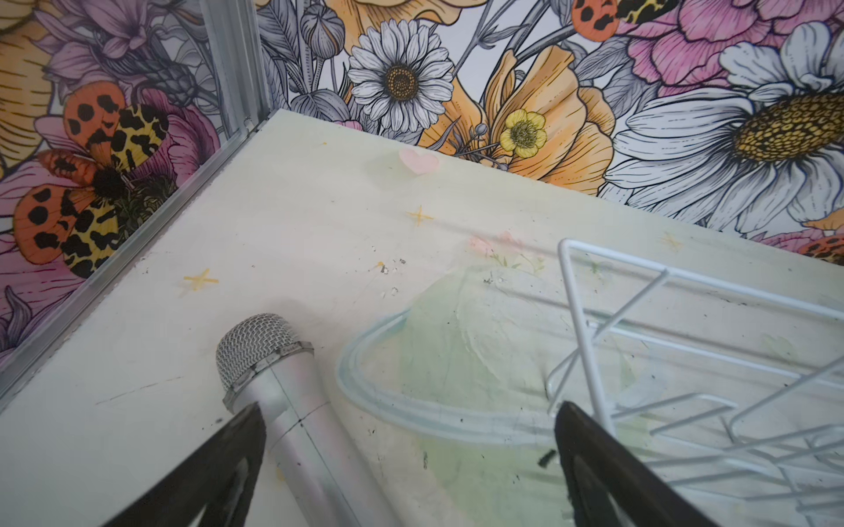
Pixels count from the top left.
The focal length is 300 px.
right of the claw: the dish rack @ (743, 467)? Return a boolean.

True

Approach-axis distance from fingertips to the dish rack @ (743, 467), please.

About 64mm

